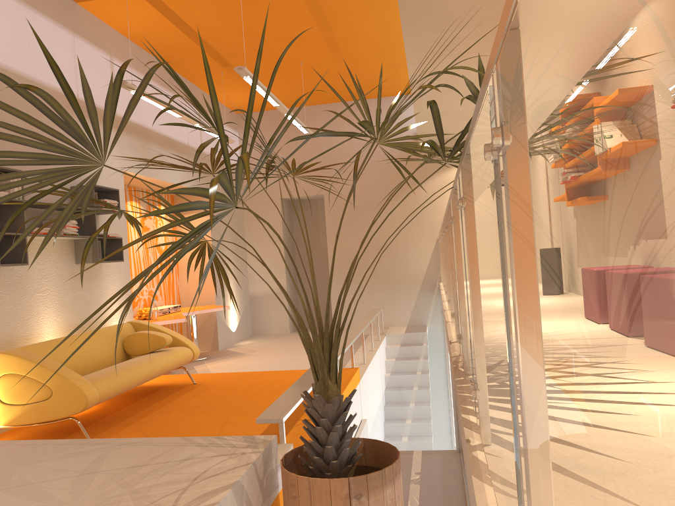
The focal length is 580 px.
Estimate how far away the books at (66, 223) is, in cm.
545.8
